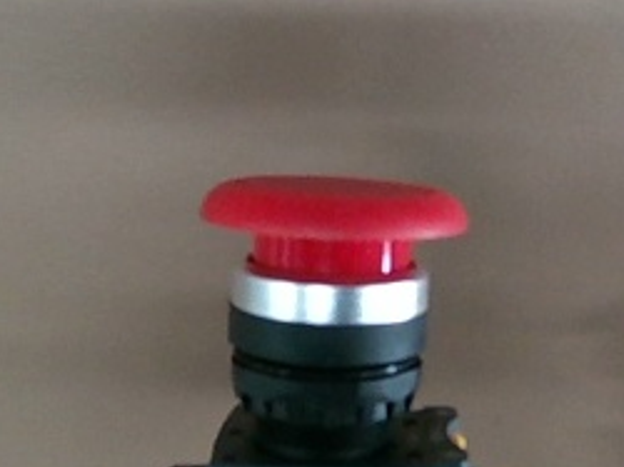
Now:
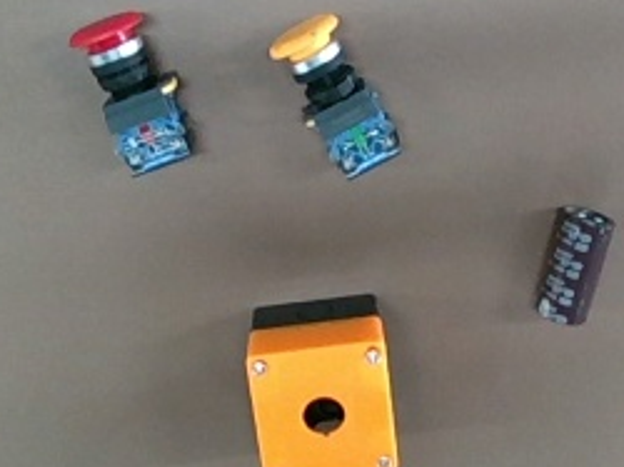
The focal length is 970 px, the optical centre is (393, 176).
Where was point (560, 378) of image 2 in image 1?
out of view
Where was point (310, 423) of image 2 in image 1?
out of view
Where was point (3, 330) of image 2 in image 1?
out of view
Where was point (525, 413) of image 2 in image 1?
out of view
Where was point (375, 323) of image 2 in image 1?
out of view
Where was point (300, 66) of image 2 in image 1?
out of view
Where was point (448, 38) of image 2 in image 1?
out of view
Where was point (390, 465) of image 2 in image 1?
out of view
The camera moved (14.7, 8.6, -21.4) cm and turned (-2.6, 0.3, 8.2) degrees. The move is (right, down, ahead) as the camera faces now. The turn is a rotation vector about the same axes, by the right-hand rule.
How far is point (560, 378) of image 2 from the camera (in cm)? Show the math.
Match in image 1: out of view, so can't triangulate
Estimated depth ≈ 58.3 cm
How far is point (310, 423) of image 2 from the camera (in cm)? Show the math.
Match in image 1: out of view, so can't triangulate
Estimated depth ≈ 51.2 cm
